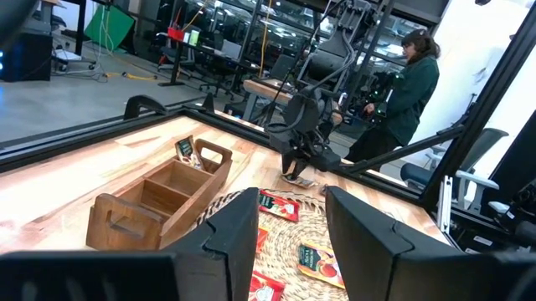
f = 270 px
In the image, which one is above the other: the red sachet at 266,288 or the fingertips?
the fingertips
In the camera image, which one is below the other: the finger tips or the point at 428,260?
the point at 428,260
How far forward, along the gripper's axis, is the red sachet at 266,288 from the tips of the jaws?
around 0.135 m
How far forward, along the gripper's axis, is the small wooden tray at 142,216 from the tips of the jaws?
around 0.124 m
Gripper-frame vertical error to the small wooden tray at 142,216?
down 0.089 m
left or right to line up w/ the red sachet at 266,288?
left
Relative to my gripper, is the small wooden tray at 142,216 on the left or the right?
left
